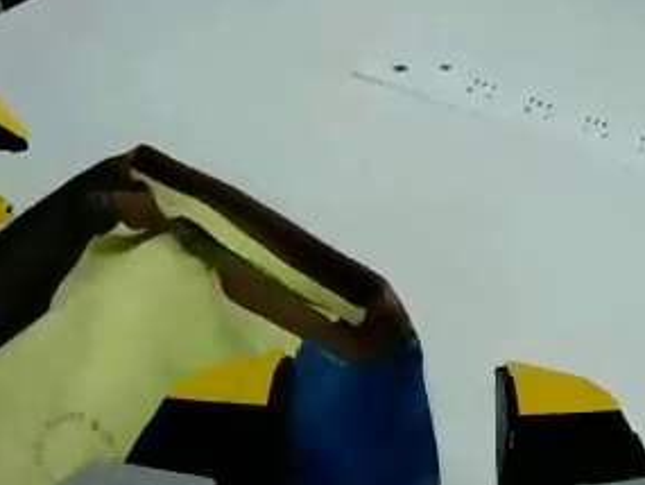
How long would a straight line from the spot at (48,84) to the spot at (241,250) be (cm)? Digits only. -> 24.7
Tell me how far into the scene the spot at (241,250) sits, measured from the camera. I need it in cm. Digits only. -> 19.7
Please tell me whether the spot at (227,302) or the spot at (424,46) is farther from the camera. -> spot at (424,46)
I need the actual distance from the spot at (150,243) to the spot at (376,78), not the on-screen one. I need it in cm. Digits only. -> 19.4
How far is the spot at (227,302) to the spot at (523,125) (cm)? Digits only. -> 21.1
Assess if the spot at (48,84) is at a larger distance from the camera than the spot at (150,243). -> yes
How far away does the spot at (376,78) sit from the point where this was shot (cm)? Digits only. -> 31.2
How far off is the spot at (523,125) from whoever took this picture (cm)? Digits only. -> 27.7
